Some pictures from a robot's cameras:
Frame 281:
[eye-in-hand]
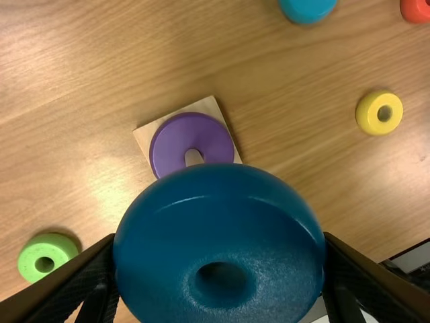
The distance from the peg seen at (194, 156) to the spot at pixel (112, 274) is 0.143 m.
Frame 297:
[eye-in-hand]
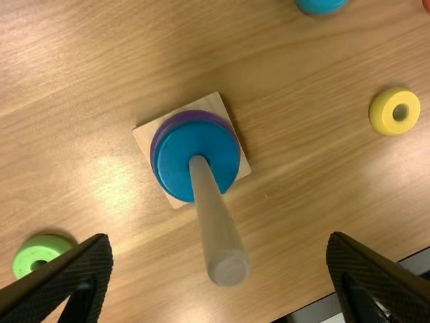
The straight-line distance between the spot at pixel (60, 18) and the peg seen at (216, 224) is 0.224 m.
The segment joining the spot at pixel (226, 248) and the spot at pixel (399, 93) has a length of 0.267 m.
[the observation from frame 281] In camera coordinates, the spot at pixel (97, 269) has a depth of 0.066 m.
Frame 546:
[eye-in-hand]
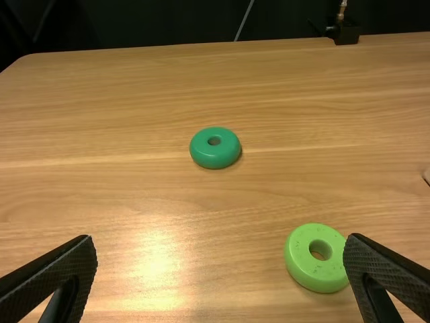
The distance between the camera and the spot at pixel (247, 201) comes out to 0.259 m.
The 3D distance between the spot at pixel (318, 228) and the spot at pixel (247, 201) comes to 0.072 m.
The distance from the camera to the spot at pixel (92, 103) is 0.404 m.
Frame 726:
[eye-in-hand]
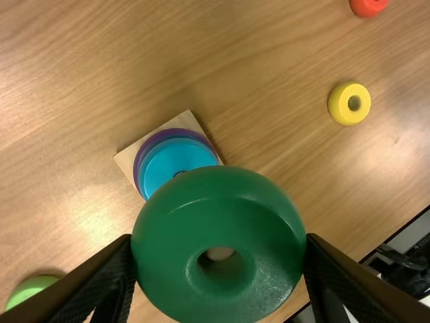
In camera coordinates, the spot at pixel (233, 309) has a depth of 0.084 m.
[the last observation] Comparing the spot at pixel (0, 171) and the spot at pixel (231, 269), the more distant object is the spot at pixel (0, 171).
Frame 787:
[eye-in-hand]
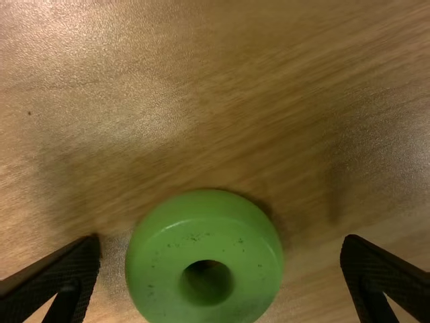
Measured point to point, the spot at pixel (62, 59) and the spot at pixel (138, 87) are 0.023 m apart.
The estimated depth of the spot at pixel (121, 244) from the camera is 0.097 m.
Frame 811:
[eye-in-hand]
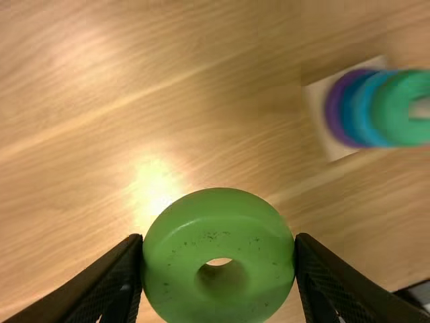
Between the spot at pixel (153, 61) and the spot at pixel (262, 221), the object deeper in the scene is the spot at pixel (153, 61).
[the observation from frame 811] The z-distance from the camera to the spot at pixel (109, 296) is 0.067 m.
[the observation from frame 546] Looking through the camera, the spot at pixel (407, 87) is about 0.401 m away.
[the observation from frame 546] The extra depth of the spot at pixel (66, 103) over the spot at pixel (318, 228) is 0.196 m.
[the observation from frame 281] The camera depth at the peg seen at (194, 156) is 0.211 m.
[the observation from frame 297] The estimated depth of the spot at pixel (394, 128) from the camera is 0.266 m.
